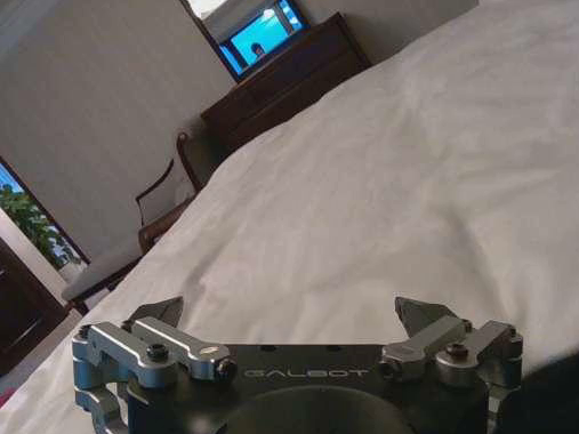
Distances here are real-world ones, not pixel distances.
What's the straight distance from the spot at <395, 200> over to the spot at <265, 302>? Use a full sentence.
A string stretched from the spot at <395, 200> to the spot at <265, 302> would measure 15.0 cm.

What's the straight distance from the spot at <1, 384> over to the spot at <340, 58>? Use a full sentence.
A string stretched from the spot at <1, 384> to the spot at <340, 58> would measure 392.7 cm.

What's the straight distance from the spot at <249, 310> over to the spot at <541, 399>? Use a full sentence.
A string stretched from the spot at <249, 310> to the spot at <541, 399> would measure 26.0 cm.

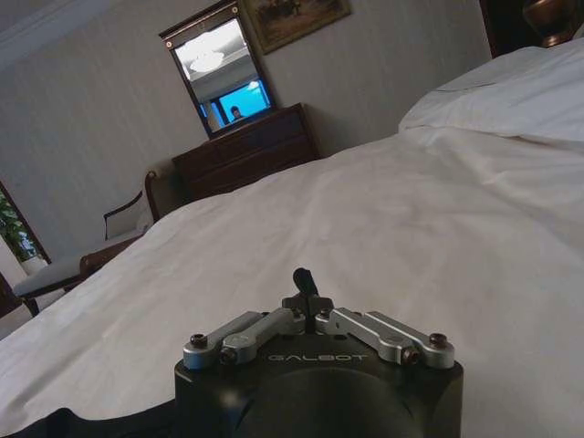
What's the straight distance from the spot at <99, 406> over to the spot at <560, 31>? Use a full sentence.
A string stretched from the spot at <99, 406> to the spot at <560, 31> would measure 228.4 cm.

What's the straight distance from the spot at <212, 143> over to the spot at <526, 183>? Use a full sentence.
A string stretched from the spot at <212, 143> to the spot at <526, 183> would measure 266.8 cm.

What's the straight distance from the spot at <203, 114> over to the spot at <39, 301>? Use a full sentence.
A string stretched from the spot at <203, 114> to the spot at <39, 301> would measure 256.7 cm.

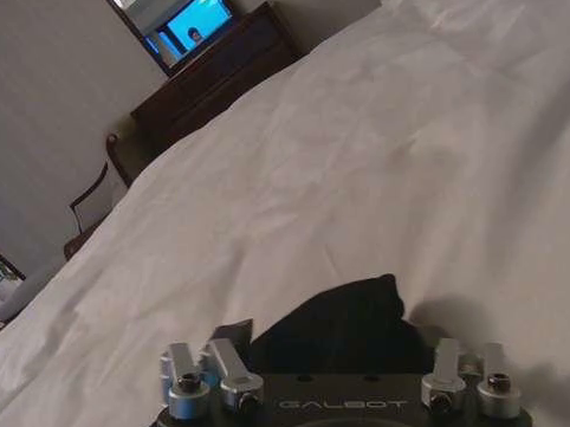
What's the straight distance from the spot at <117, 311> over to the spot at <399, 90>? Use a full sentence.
A string stretched from the spot at <117, 311> to the spot at <399, 90> would measure 39.3 cm.

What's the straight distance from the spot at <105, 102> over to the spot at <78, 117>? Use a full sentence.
A string stretched from the spot at <105, 102> to the spot at <78, 117> would measure 26.6 cm.

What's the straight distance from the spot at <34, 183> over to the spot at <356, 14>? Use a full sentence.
A string stretched from the spot at <34, 183> to the spot at <356, 14> would measure 291.4 cm.

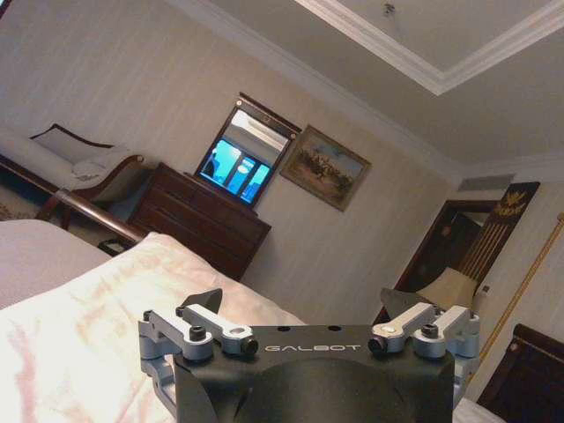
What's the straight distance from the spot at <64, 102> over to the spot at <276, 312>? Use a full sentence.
A string stretched from the spot at <64, 102> to the spot at <276, 312> would measure 324.7 cm.

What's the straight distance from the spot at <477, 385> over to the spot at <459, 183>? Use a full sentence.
A string stretched from the spot at <477, 385> to the spot at <459, 183> would measure 227.5 cm.

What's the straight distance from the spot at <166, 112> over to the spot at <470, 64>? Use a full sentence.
A string stretched from the spot at <166, 112> to the spot at <470, 64> would measure 274.3 cm.

